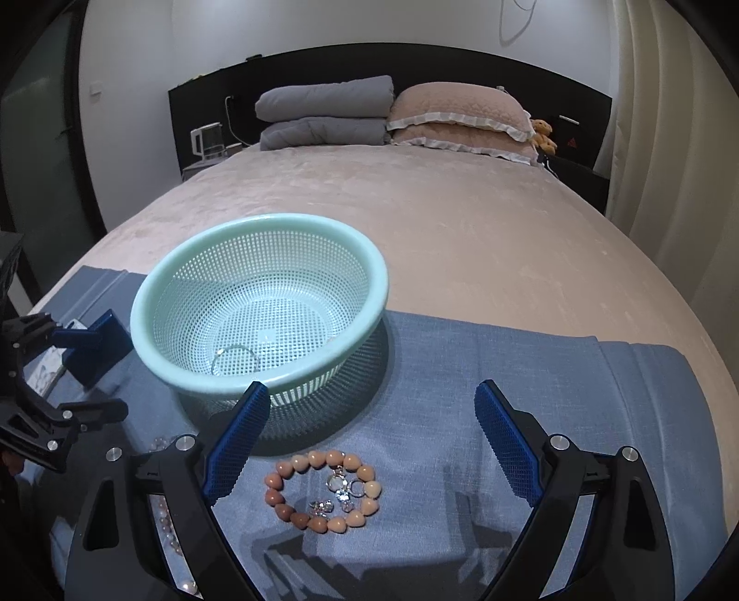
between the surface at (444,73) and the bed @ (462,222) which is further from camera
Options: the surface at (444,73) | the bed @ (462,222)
the surface at (444,73)
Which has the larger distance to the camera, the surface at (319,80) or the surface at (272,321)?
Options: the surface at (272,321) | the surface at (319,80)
the surface at (319,80)
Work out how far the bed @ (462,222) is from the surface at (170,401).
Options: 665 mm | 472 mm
472 mm
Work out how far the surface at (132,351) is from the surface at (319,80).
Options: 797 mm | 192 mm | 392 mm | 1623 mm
1623 mm
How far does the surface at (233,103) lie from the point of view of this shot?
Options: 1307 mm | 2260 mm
1307 mm
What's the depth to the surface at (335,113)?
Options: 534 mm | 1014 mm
1014 mm
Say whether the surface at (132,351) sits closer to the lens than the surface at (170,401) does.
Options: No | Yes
No
